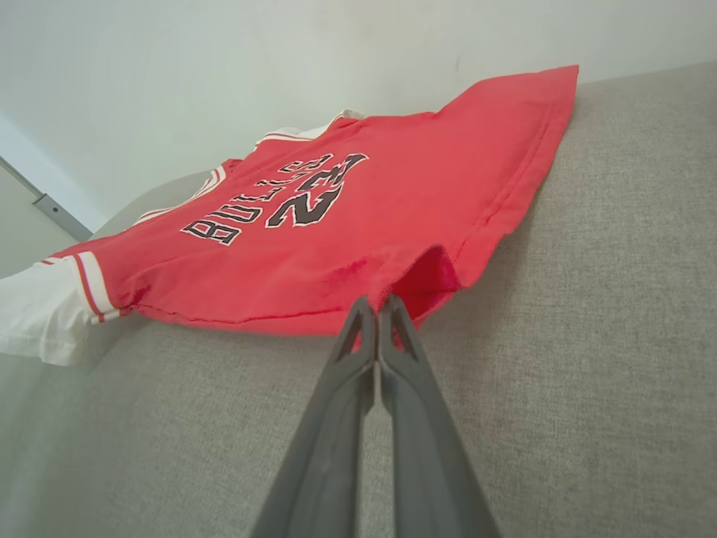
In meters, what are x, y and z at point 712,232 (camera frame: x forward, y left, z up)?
(0.149, -0.159, 0.017)

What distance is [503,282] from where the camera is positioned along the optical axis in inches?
7.06

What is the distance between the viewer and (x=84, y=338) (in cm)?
29.5

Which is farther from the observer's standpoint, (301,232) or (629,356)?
(301,232)

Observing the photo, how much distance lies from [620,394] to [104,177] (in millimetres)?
1143

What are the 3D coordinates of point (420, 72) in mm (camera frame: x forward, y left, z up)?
(509, -84, 266)

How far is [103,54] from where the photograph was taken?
2.318 ft

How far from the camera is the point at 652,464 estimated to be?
0.349ft

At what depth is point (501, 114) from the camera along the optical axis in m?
0.285

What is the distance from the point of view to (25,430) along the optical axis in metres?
0.297

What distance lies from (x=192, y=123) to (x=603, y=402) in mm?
799

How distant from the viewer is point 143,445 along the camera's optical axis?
0.722 feet

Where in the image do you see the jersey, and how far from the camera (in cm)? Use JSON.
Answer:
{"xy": [331, 217], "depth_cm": 28.0}

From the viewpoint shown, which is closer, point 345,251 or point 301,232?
point 345,251

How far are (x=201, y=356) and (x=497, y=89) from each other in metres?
0.312

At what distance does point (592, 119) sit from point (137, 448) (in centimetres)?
37.0

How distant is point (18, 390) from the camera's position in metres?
0.348

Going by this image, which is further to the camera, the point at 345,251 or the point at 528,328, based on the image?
the point at 345,251
